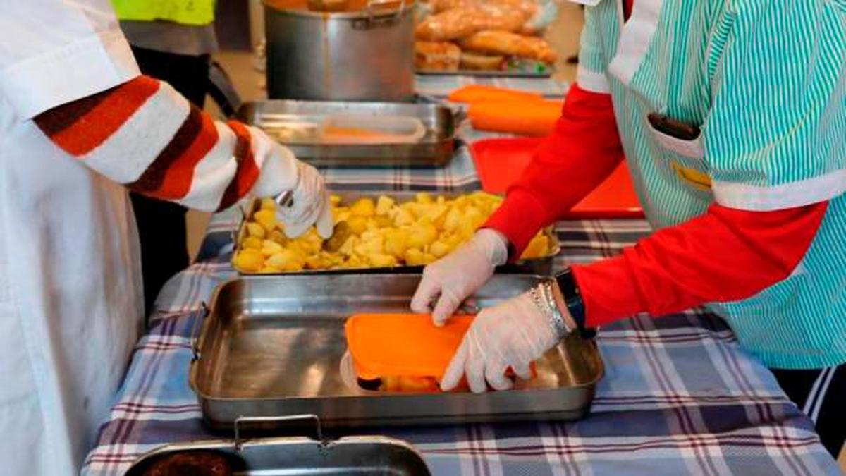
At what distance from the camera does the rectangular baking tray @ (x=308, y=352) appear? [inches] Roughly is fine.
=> 63 in
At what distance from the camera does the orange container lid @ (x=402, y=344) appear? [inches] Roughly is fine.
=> 60 in
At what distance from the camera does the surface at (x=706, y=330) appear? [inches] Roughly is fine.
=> 65 in
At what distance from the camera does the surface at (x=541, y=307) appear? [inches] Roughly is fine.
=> 58 in
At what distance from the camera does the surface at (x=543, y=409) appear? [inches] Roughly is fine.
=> 57 in
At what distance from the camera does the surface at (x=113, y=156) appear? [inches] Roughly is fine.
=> 53 in
